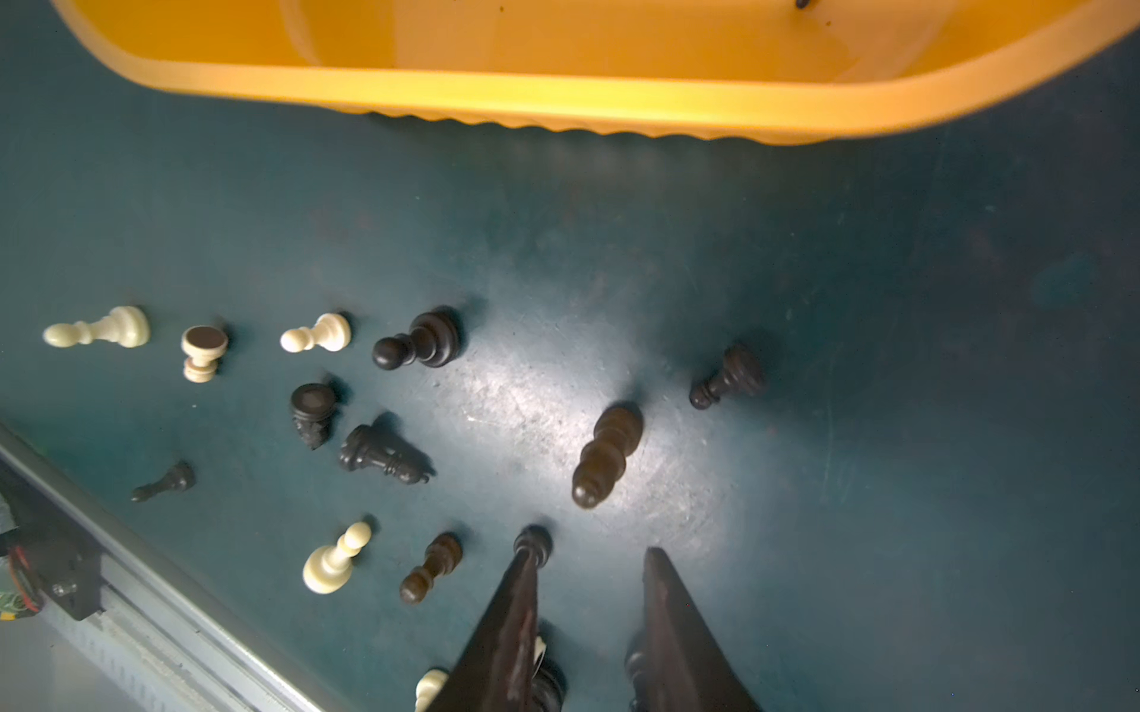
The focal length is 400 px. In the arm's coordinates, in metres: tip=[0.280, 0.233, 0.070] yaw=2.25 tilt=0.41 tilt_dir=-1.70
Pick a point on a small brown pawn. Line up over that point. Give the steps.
Small brown pawn: at (615, 441)
Spot straight below the gripper: (627, 461)
Error right in the image: about -0.001 m
Error up in the image: about 0.015 m
Image right, in the arm's axes = (cos(yaw), sin(yaw)) = (cos(2.25), sin(2.25)) = (-0.628, 0.778)
Image up, in the arm's axes = (-sin(yaw), cos(yaw)) = (-0.778, -0.628)
Move = error right * image right + error up * image up = -0.001 * (-0.628, 0.778) + 0.015 * (-0.778, -0.628) = (-0.011, -0.010) m
Target = tip + move = (0.280, 0.233) + (-0.011, -0.010) = (0.269, 0.223) m
Length of the move = sqrt((-0.011)^2 + (-0.010)^2) = 0.015 m
Lined up before the move (within 0.02 m)? 0.015 < 0.02, so yes
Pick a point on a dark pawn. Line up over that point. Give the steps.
Dark pawn: at (742, 374)
Spot straight below the gripper: (627, 461)
Error right in the image: about 0.038 m
Error up in the image: about 0.037 m
Image right, in the arm's axes = (cos(yaw), sin(yaw)) = (cos(2.25), sin(2.25)) = (-0.628, 0.778)
Image up, in the arm's axes = (-sin(yaw), cos(yaw)) = (-0.778, -0.628)
Move = error right * image right + error up * image up = 0.038 * (-0.628, 0.778) + 0.037 * (-0.778, -0.628) = (-0.053, 0.006) m
Target = tip + move = (0.280, 0.233) + (-0.053, 0.006) = (0.227, 0.239) m
Length of the move = sqrt((-0.053)^2 + 0.006^2) = 0.053 m
Lined up before the move (within 0.02 m)? 0.053 >= 0.02, so no
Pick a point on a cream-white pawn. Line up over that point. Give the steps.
Cream-white pawn: at (326, 572)
Spot straight below the gripper: (627, 461)
Error right in the image: about -0.146 m
Error up in the image: about -0.069 m
Image right, in the arm's axes = (cos(yaw), sin(yaw)) = (cos(2.25), sin(2.25)) = (-0.628, 0.778)
Image up, in the arm's axes = (-sin(yaw), cos(yaw)) = (-0.778, -0.628)
Move = error right * image right + error up * image up = -0.146 * (-0.628, 0.778) + (-0.069) * (-0.778, -0.628) = (0.145, -0.070) m
Target = tip + move = (0.280, 0.233) + (0.145, -0.070) = (0.425, 0.163) m
Length of the move = sqrt(0.145^2 + (-0.070)^2) = 0.161 m
Lined up before the move (within 0.02 m)? 0.161 >= 0.02, so no
